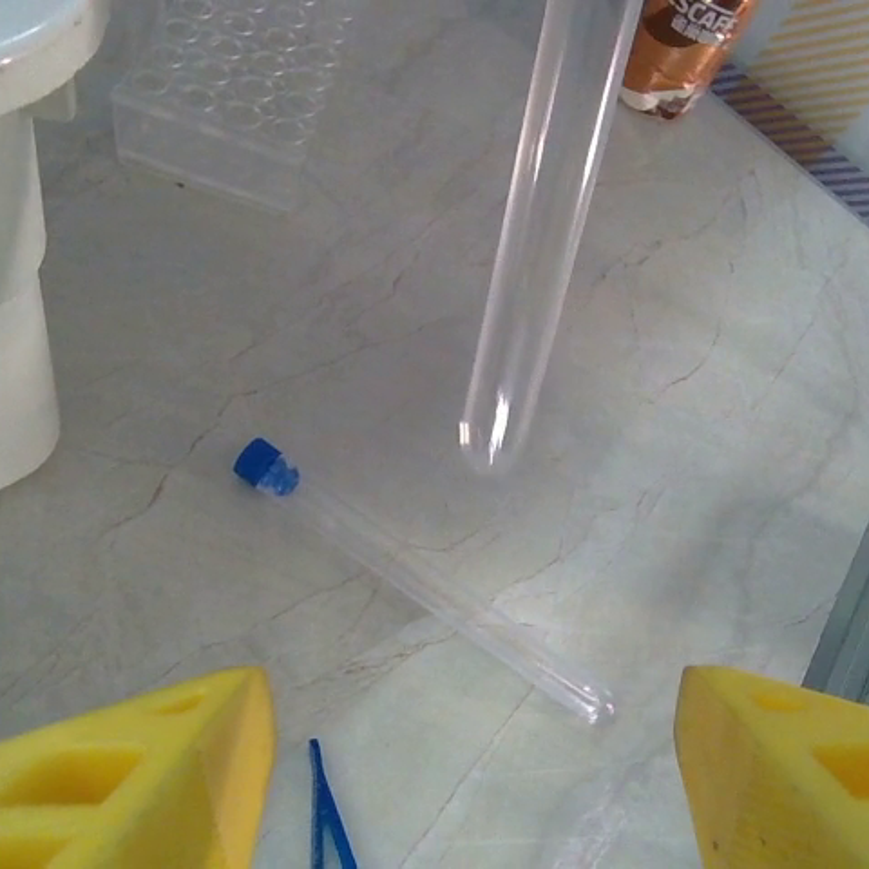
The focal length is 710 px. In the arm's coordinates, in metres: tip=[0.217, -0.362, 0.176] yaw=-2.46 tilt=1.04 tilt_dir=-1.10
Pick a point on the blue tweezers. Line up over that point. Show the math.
Blue tweezers: pixel (324, 813)
Spot straight below the gripper: (307, 800)
Error right in the image: about 0.005 m
Error up in the image: about -0.004 m
Image right, in the arm's axes = (cos(yaw), sin(yaw)) = (cos(-2.46), sin(-2.46)) = (-0.777, -0.630)
Image up, in the arm's axes = (-sin(yaw), cos(yaw)) = (0.630, -0.777)
Move = error right * image right + error up * image up = 0.005 * (-0.777, -0.630) + (-0.004) * (0.630, -0.777) = (-0.006, 0.000) m
Target = tip + move = (0.217, -0.362) + (-0.006, 0.000) = (0.211, -0.362) m
Length of the move = sqrt((-0.006)^2 + 0.000^2) = 0.006 m
Lined up to begin with (within 0.02 m)? 0.006 < 0.02, so yes
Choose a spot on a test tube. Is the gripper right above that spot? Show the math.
Test tube: pixel (259, 466)
Spot straight below the gripper: (307, 800)
Error right in the image: about -0.029 m
Error up in the image: about 0.104 m
Image right, in the arm's axes = (cos(yaw), sin(yaw)) = (cos(-2.46), sin(-2.46)) = (-0.777, -0.630)
Image up, in the arm's axes = (-sin(yaw), cos(yaw)) = (0.630, -0.777)
Move = error right * image right + error up * image up = -0.029 * (-0.777, -0.630) + 0.104 * (0.630, -0.777) = (0.088, -0.063) m
Target = tip + move = (0.217, -0.362) + (0.088, -0.063) = (0.305, -0.425) m
Length of the move = sqrt(0.088^2 + (-0.063)^2) = 0.108 m
Lined up (within 0.02 m)? 0.108 >= 0.02, so no
